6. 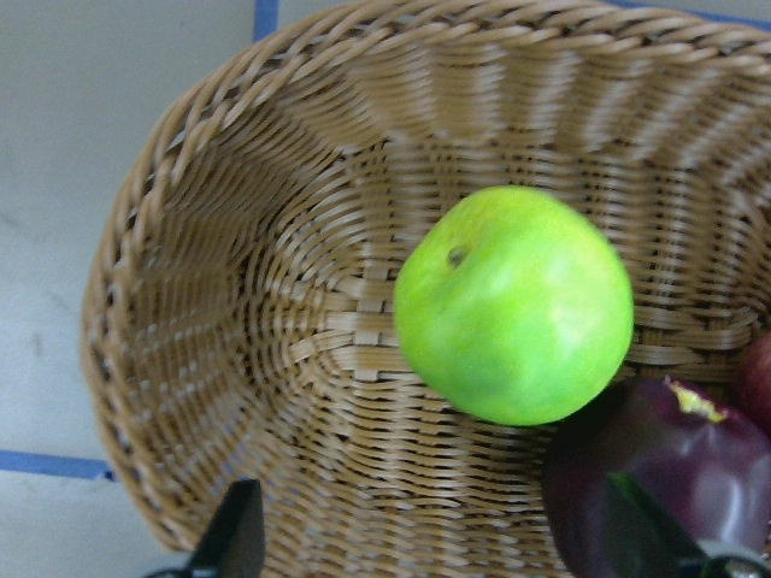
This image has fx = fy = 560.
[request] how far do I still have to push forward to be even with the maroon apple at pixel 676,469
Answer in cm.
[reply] 3 centimeters
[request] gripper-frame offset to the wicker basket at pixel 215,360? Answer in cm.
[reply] left by 8 centimeters, up by 2 centimeters and forward by 8 centimeters
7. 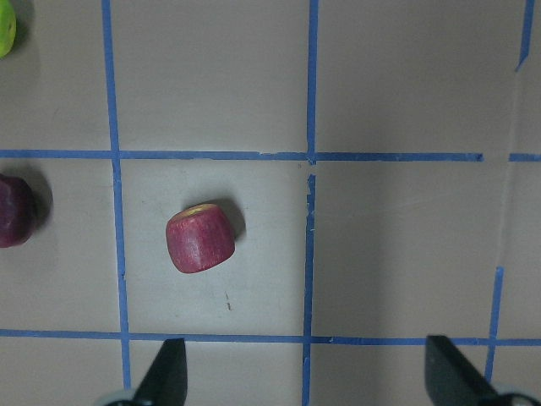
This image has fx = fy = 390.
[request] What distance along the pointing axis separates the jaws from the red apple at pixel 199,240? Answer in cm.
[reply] 28 centimeters
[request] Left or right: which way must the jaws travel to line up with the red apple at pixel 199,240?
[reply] left
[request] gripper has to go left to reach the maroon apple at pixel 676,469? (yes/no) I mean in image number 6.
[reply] no
